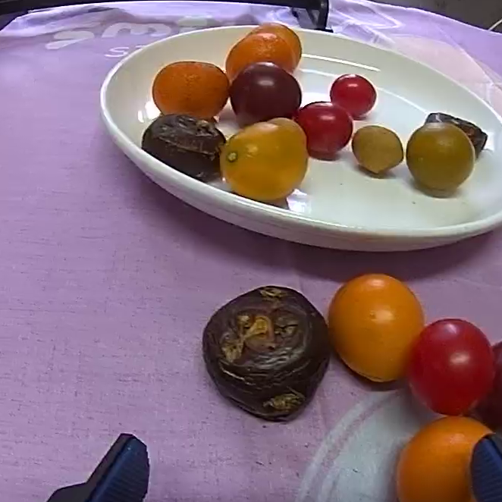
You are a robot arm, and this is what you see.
Operator: If the red tomato seen at x=451, y=368 gets towed away from the middle of the image, which side goes last, left or right?
Robot: left
Operator: If a line-scan sensor read this frame column by column starting from the right edge, which would it capture first, the red tomato seen at x=451, y=368 or the dark brown fruit seen at x=266, y=348?
Robot: the red tomato
